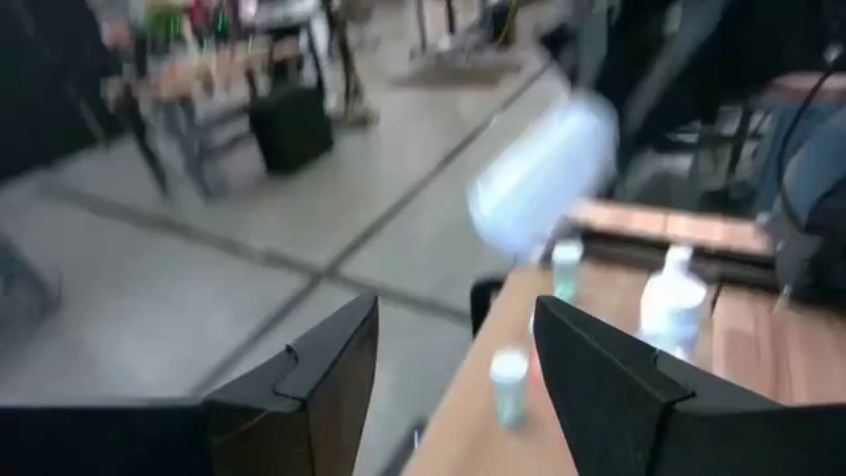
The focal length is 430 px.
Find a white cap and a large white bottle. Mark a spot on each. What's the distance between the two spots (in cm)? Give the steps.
White cap: pixel (509, 364), depth ~ 31.2 cm
Large white bottle: pixel (677, 290), depth ~ 31.8 cm
Offset in the image plane ~ 13.8 cm
Depth offset = 31.8 - 31.2 = 0.6 cm
Straight-line distance = sqrt(offset in the image plane**2 + depth offset**2) = sqrt(13.8**2 + 0.6**2) = 13.8 cm
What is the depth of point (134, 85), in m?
2.932
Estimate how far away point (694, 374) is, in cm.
6.6
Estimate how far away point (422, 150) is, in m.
3.399
